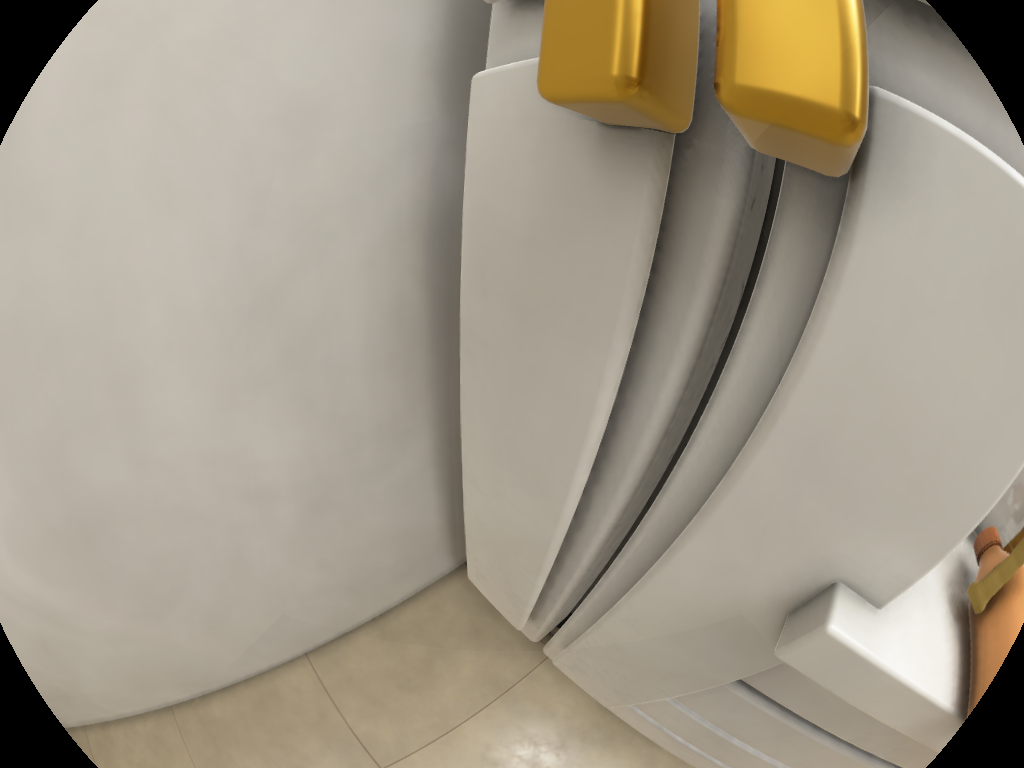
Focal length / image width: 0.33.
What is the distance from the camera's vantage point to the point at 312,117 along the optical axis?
22.9 centimetres

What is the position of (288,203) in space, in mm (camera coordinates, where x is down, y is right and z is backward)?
(-187, -232, -265)

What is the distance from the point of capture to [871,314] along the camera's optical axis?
91 mm

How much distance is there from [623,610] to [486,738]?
70.6cm

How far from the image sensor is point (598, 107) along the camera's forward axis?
0.12 m

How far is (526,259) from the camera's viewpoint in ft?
0.82

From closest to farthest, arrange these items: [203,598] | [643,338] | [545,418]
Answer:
[643,338], [545,418], [203,598]

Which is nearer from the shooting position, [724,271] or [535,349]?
[724,271]

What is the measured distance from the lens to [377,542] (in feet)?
2.07

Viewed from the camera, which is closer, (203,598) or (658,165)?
(658,165)

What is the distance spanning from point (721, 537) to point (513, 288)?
25.3 centimetres

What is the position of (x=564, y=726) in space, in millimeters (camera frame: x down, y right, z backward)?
(895, 137, -559)

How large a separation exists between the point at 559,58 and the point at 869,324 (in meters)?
0.19

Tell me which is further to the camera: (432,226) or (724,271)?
(432,226)

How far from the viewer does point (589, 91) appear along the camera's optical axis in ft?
0.35

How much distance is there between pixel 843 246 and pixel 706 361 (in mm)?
169

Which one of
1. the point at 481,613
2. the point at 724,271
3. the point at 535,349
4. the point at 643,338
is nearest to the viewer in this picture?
the point at 724,271

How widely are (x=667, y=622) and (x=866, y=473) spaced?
250 millimetres

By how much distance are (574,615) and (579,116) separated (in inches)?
26.29

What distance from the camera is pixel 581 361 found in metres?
0.25

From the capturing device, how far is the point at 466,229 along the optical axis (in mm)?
291

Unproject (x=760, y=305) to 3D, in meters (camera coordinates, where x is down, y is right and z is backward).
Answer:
(-0.049, 0.155, -0.169)

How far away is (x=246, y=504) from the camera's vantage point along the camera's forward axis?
37.6cm
